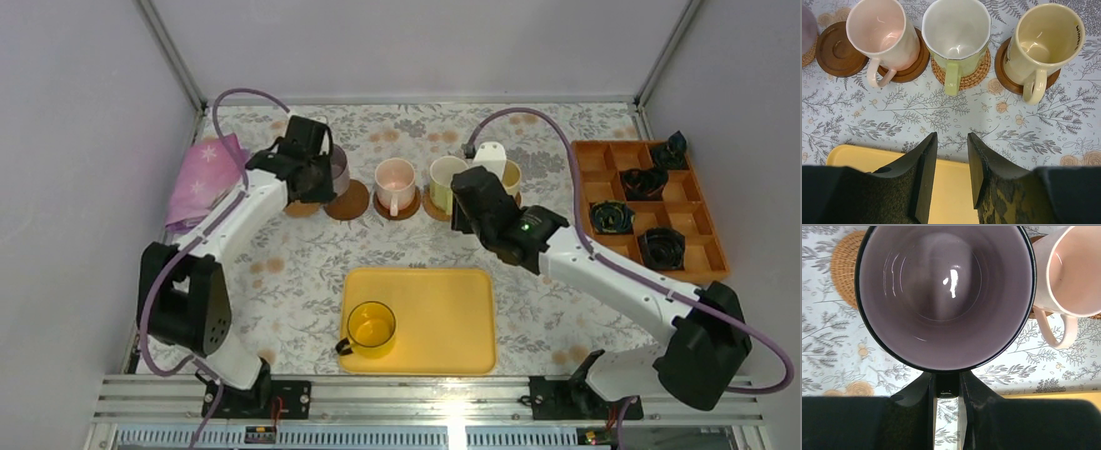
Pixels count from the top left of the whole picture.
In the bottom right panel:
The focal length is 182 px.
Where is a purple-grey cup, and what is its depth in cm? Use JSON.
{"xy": [942, 296], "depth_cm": 12.8}
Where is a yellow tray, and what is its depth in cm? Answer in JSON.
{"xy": [1053, 394], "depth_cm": 30.7}
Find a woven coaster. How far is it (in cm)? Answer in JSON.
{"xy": [843, 270], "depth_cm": 22.5}
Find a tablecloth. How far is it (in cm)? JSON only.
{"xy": [830, 347], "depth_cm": 25.1}
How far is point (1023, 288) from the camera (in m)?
0.096
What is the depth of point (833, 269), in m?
0.224
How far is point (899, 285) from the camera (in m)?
0.115
